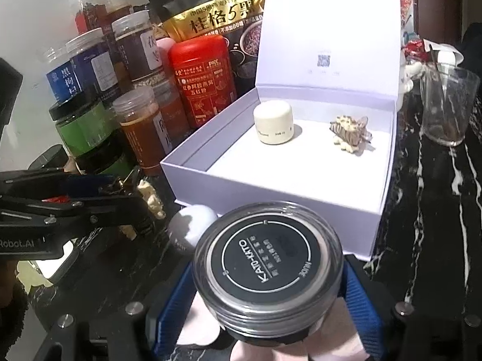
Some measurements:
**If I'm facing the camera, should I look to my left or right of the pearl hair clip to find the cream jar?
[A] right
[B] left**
A

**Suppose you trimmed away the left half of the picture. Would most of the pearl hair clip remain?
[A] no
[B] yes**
B

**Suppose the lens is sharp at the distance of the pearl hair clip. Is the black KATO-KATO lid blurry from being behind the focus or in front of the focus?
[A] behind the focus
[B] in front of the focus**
B

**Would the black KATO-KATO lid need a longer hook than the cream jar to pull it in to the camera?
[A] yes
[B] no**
B

